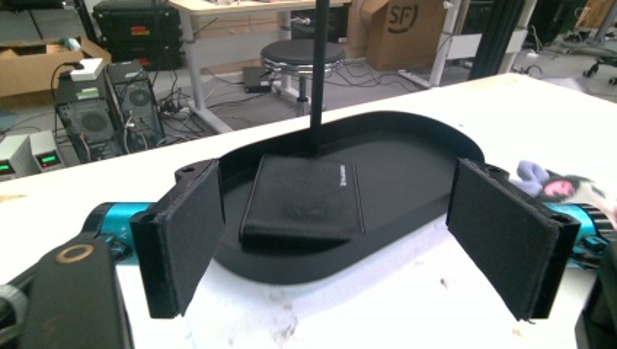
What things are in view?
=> A black tray holding a dark wallet-like item, two gripper pads, a white table, a round stool, cardboard boxes and computer equipment.
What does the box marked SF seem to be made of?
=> It seems to be made of brown cardboard.
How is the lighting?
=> Bright, with a washed-out table
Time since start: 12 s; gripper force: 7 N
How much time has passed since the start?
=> 12 s
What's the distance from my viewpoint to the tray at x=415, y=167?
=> 349 mm
